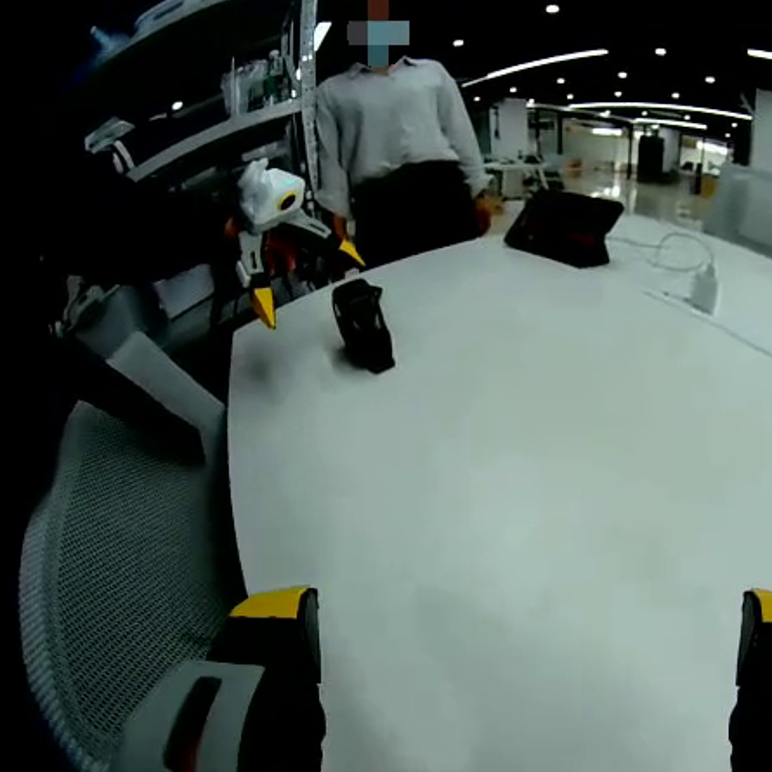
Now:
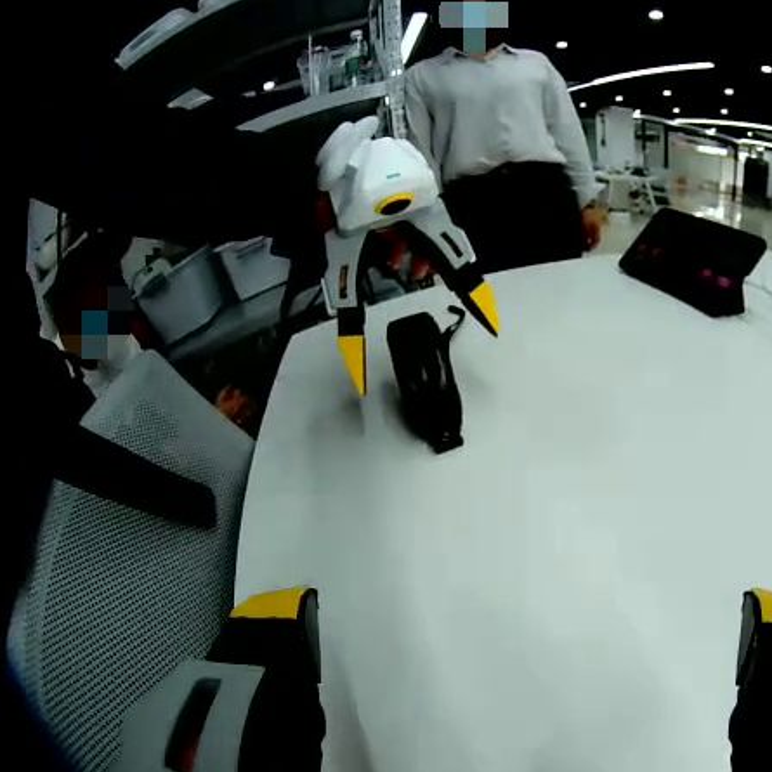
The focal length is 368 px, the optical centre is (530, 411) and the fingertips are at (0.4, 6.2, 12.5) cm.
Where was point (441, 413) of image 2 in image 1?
[376, 351]
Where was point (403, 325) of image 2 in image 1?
[345, 290]
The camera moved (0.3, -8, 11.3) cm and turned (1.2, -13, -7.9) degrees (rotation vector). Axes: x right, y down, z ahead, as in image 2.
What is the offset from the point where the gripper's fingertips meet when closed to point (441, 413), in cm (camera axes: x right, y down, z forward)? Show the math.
In image 1: (376, 351)
Lens distortion: too large to triangulate
Depth by eye ≈ 29.2 cm
Right of the camera = (x - centre x) · depth / focal length = (441 - 530) · 29.2 / 368 = -7.1 cm
Down from the camera = (y - centre y) · depth / focal length = (413 - 411) · 29.2 / 368 = 0.2 cm
Offset = (right, down, depth) - fingertips = (-7.1, 0.2, 29.2) - (0.4, 6.2, 12.5) = (-7.5, -6.0, 16.7) cm
Would closing now pinch that exact spot? no
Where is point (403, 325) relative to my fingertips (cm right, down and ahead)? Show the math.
In image 1: (345, 290)
Lens distortion: too large to triangulate
Depth by eye ≈ 29.9 cm
Right of the camera ≈ -11.0 cm
Down from the camera ≈ -7.5 cm
Offset = (right, down, depth) - fingertips = (-11.0, -7.5, 29.9) - (0.4, 6.2, 12.5) = (-11.4, -13.7, 17.4) cm
Would closing now pinch that exact spot? no
